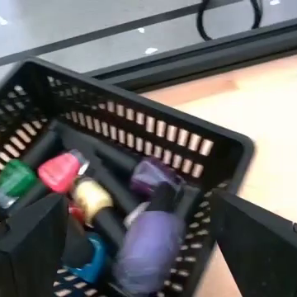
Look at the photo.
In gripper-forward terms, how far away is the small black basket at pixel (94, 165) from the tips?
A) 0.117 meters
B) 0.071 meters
B)
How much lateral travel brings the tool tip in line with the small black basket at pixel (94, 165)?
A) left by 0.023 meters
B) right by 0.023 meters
A)
